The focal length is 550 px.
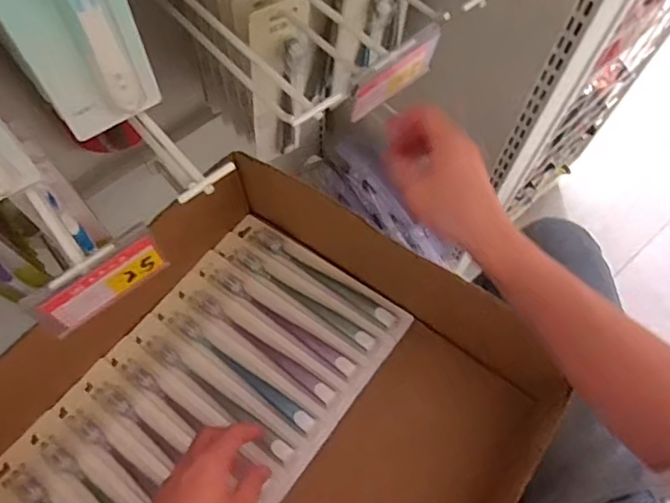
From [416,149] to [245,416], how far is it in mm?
303

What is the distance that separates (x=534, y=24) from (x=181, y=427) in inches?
23.27

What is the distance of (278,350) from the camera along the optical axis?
0.560 metres

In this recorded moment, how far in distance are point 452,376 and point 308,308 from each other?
0.162 m

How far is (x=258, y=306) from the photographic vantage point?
0.589 metres

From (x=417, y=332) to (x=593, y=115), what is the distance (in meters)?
0.679

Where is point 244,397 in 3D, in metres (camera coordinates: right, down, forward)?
(-0.090, 0.144, 0.538)

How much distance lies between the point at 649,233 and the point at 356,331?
1.049 m

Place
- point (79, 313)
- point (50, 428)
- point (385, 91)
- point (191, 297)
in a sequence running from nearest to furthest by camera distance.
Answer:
point (79, 313)
point (385, 91)
point (50, 428)
point (191, 297)

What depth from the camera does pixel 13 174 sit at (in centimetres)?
30.9

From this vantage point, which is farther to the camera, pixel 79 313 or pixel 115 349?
pixel 115 349

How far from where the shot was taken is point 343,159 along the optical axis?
3.182 ft

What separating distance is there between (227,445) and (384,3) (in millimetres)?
415

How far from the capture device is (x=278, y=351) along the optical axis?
560mm

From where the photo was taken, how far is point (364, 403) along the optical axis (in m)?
0.536

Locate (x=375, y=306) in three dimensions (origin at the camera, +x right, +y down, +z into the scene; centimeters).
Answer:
(4.2, 5.8, 57.6)

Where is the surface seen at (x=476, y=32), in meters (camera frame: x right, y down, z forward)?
(0.184, -0.287, 0.717)

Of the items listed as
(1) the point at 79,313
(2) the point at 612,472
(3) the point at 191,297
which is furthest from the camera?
(3) the point at 191,297

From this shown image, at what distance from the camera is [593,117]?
101.3cm

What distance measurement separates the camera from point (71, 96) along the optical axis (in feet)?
1.042

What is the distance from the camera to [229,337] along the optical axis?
57.1cm

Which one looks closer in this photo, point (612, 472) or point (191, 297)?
point (612, 472)

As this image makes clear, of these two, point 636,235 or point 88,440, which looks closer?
point 88,440
